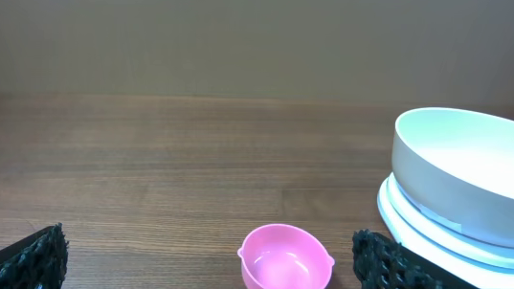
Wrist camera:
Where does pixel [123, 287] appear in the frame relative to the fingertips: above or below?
below
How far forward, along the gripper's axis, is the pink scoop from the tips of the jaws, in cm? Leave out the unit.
13.3
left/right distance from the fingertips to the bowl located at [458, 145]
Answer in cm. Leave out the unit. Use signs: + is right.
27.8
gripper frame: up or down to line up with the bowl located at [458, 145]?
down
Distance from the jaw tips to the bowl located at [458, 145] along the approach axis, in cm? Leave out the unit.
24.3
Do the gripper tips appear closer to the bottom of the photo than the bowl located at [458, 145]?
yes
